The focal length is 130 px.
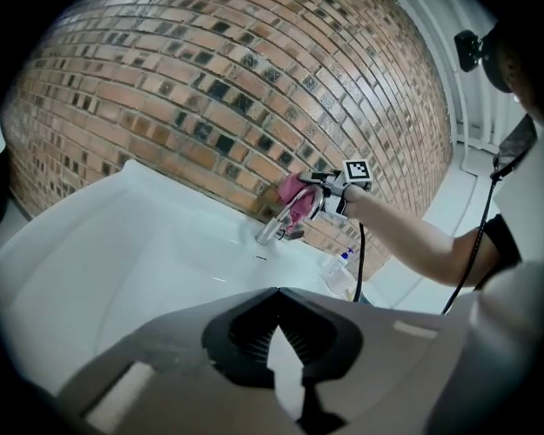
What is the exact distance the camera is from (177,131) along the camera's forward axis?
0.287 m

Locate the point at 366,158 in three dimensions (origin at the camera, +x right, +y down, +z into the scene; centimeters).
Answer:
(39.0, -24.4, 44.6)

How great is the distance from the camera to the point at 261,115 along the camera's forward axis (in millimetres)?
320

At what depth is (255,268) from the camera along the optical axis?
14.89 inches

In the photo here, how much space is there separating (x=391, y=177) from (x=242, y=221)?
749 mm

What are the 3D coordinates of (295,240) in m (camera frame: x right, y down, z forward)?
(0.107, 0.105, 0.584)

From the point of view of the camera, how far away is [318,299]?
0.251 feet

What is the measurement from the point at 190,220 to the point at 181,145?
221mm

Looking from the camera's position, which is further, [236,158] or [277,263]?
[277,263]

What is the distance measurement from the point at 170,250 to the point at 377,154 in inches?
31.17

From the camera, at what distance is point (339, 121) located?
1.190 ft

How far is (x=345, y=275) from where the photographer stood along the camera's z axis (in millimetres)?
453

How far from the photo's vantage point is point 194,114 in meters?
0.277

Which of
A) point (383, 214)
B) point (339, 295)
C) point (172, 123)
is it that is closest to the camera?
point (383, 214)

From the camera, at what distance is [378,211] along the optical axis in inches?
9.70

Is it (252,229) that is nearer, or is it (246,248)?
(246,248)

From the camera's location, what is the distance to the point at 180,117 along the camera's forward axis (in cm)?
26.9

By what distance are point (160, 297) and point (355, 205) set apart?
1.496 feet

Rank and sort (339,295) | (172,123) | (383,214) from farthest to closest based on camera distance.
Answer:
(339,295) → (172,123) → (383,214)

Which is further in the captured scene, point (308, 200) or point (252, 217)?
point (252, 217)

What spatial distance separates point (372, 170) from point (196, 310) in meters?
0.690

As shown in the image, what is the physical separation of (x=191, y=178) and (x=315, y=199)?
365mm

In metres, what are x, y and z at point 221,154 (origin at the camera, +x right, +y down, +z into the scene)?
(-0.149, -0.187, 0.352)
